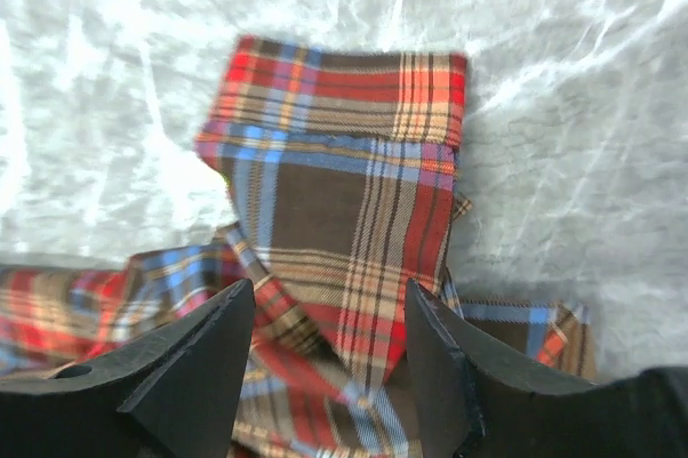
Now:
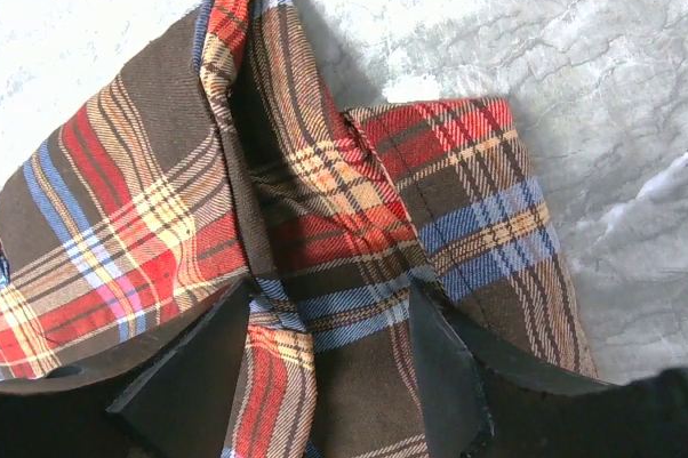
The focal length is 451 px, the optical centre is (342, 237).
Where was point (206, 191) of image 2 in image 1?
hidden
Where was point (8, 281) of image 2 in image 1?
hidden
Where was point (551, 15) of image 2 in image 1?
[665, 321]
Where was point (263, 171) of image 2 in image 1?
hidden
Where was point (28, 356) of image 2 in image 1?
hidden
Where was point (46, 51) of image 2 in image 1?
hidden
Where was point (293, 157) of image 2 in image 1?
hidden
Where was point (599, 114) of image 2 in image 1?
hidden
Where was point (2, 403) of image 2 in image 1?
on the gripper
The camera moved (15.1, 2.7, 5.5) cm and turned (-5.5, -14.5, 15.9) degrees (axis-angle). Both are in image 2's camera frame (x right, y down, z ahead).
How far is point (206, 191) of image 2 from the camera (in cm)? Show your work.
Match in image 1: hidden, so can't triangulate
Depth by eye ~ 14.1 cm
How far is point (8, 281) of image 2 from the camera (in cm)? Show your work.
Match in image 1: hidden, so can't triangulate
Depth by eye ~ 21.0 cm
